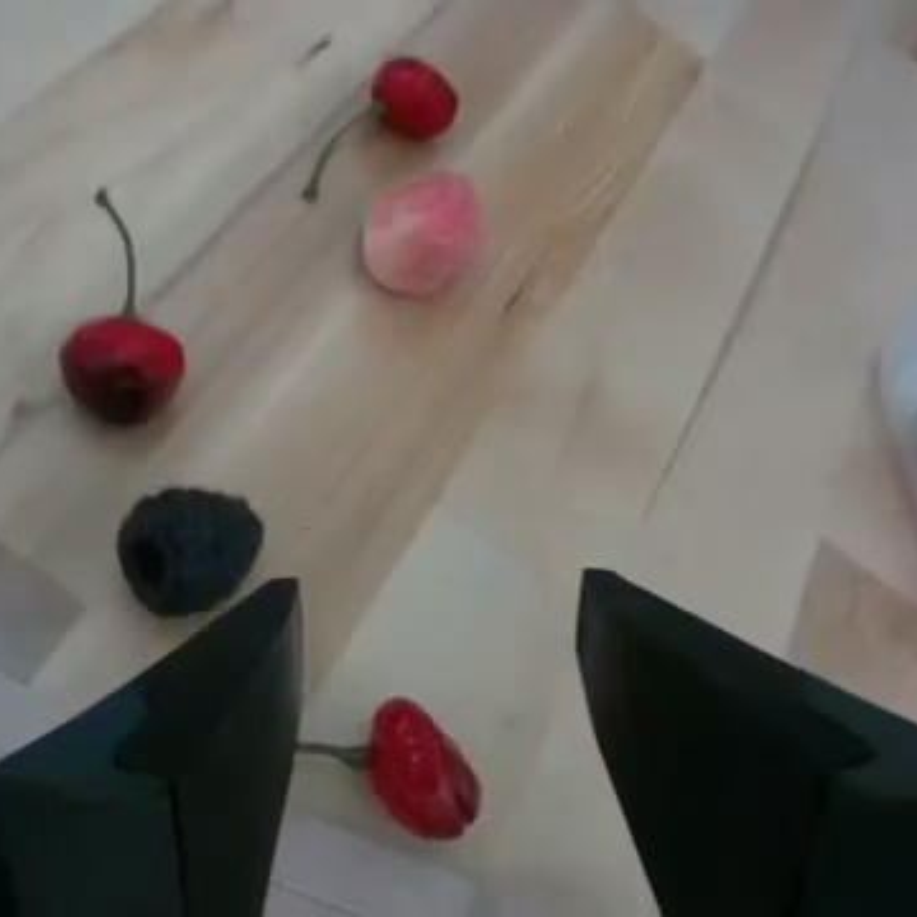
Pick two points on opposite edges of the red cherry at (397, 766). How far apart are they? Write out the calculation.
True size ~ 1.7 cm
Edge pixels: (377, 795), (433, 719)
Apparent size = sqrt((433 - 377)**2 + (795 - 719)**2) = 94 px
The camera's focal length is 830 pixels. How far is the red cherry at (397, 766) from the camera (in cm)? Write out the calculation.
Depth = focal length * true size / apparent size = 830 * 1.7 / 94 = 15.0 cm
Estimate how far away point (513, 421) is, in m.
0.194
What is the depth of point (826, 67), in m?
0.295
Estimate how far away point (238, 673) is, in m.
0.077
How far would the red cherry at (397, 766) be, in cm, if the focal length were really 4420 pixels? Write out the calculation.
Depth = focal length * true size / apparent size = 4420 * 1.7 / 94 = 79.9 cm
